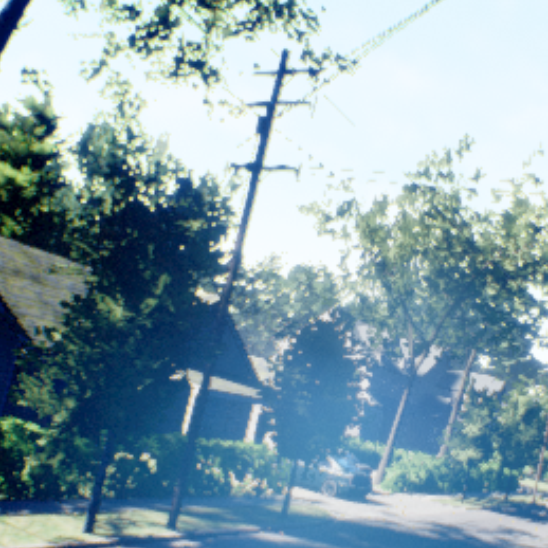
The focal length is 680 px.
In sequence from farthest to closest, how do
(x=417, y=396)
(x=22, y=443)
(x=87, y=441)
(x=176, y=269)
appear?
(x=417, y=396)
(x=87, y=441)
(x=22, y=443)
(x=176, y=269)

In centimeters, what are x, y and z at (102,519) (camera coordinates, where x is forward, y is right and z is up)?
(1571, -379, -566)

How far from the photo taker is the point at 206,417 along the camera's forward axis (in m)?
40.1

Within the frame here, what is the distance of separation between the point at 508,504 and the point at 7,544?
31822 millimetres

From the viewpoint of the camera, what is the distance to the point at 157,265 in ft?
48.2

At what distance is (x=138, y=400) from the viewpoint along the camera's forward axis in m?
13.9

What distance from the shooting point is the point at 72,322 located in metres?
14.4

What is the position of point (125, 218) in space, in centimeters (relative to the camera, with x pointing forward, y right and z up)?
(1504, -292, 101)

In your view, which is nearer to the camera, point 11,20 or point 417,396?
point 11,20

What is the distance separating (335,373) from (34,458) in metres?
10.2

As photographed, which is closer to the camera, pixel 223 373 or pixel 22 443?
pixel 22 443

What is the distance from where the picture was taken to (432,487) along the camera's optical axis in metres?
35.6

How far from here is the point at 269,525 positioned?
60.1 ft

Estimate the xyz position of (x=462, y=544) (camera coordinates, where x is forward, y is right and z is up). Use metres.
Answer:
(21.21, 6.31, -9.18)

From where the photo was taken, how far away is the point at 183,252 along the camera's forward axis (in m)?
15.0

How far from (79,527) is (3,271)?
18.0m

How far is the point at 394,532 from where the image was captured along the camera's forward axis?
21.3m

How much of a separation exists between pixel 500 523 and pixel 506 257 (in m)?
13.1

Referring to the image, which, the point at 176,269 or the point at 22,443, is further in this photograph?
the point at 22,443

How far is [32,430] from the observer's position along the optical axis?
16499 mm

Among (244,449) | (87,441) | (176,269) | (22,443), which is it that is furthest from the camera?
(244,449)

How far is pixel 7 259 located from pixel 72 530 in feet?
63.3

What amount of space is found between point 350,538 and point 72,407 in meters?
9.42
